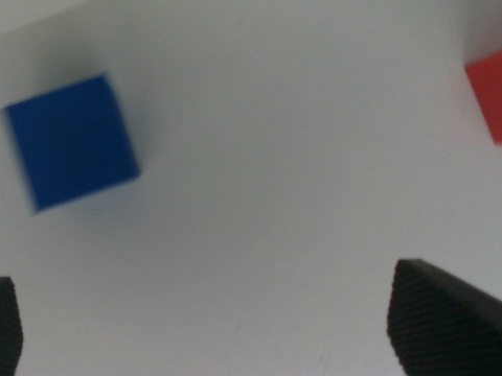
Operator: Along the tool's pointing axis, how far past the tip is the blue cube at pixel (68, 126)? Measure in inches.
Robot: approximately 4.3in
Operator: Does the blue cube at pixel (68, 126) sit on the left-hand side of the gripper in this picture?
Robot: yep
